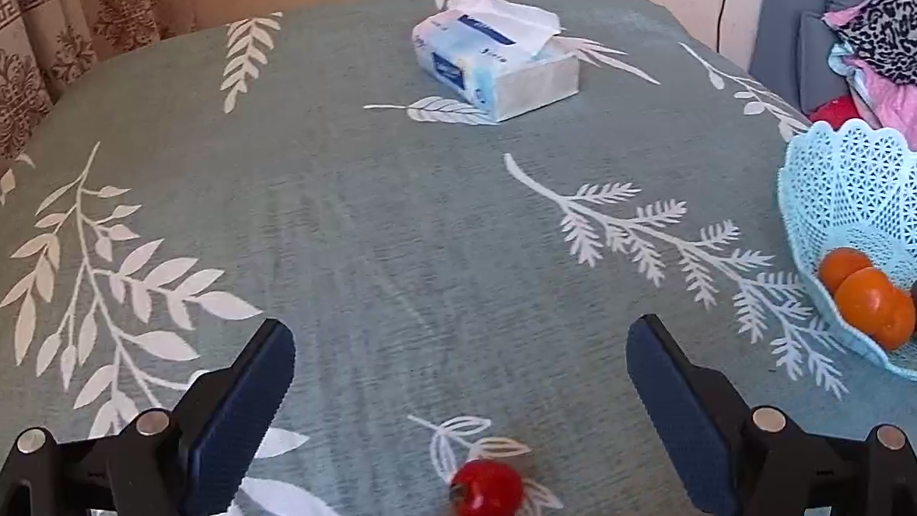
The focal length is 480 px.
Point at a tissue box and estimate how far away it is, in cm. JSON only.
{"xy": [458, 49], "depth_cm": 38.1}
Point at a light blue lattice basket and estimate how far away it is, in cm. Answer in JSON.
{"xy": [852, 186], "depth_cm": 27.5}
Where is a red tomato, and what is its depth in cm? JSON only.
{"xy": [484, 491], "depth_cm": 15.4}
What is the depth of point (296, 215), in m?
0.297
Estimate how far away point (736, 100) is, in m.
0.406
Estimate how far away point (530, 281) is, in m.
0.259
